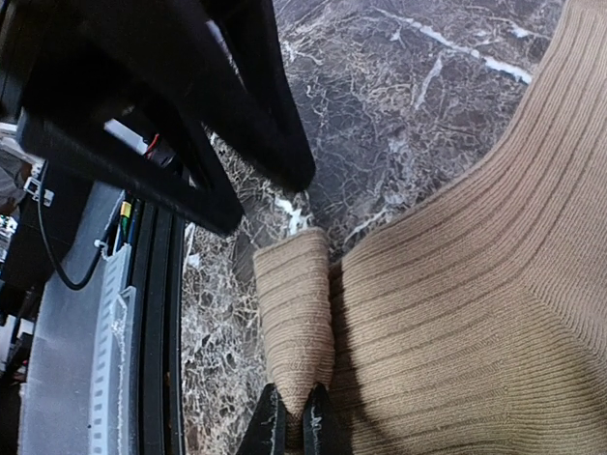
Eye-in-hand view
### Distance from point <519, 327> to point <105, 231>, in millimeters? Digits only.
357

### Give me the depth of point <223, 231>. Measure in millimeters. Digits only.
109

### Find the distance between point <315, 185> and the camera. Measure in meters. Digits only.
0.147

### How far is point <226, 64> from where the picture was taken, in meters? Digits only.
0.065

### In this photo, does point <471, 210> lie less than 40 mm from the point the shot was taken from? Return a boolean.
False

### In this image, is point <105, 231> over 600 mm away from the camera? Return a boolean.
False

